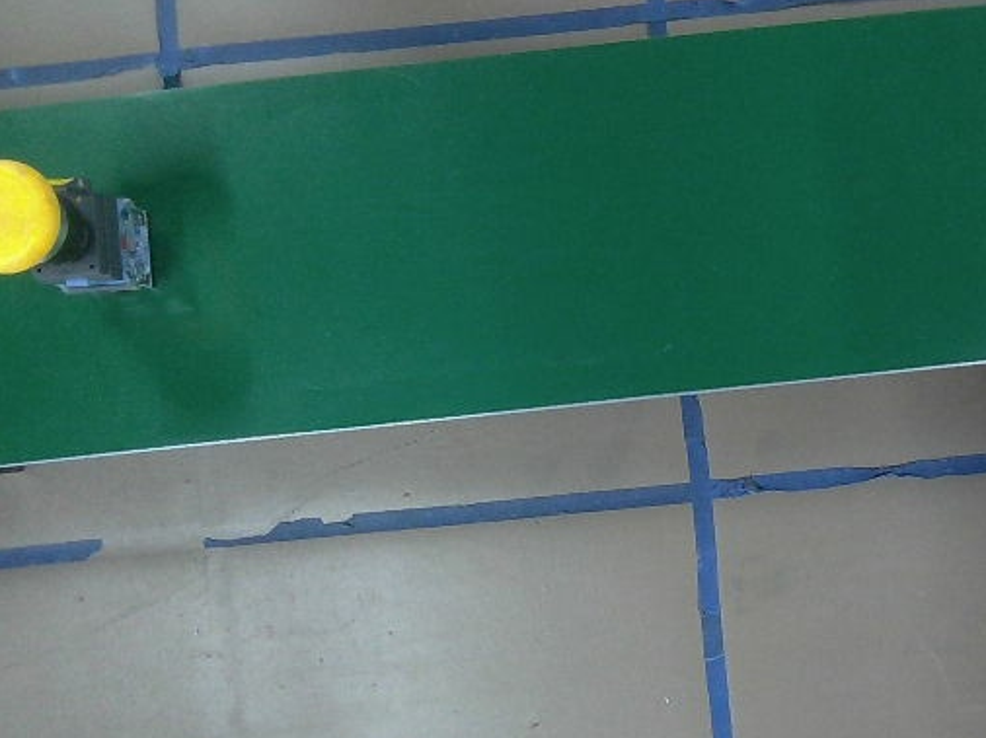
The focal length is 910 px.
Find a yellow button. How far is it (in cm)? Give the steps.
Location: (26, 221)
Edge pixels: (31, 168), (31, 269)
Size in the image = 269 - 168 = 101 px
Real size ~ 3.4 cm
Distance from the camera = focal length * real size / size in the image = 910 * 3.4 / 101 = 30.6 cm
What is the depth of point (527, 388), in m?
0.38
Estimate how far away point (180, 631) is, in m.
0.46
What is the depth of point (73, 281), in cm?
35.6
